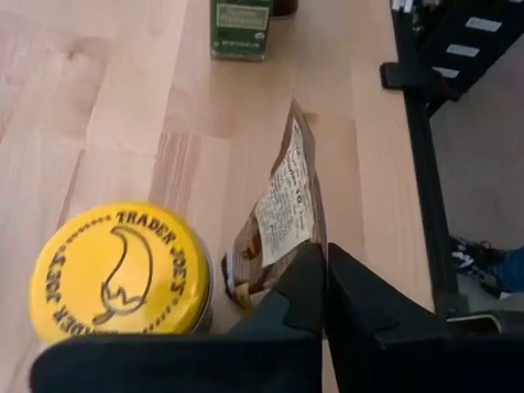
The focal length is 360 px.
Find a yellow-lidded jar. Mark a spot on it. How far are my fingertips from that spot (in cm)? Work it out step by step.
Where the fingertips would meet: at (315, 264), depth ≈ 11.0 cm
Yellow-lidded jar: at (121, 273), depth ≈ 9.9 cm
Ahead = object depth − fingertip depth = 9.9 − 11.0 = -1.1 cm
Right of the fingertips ≈ -5.5 cm
Down from the fingertips ≈ 0.1 cm
Straight-line distance = √(ahead² + right² + down²) = √((-1.1)² + (-5.5)² + 0.1²) = 5.6 cm
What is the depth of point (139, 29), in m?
0.276
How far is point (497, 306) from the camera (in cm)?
112.1
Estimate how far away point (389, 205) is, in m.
0.252
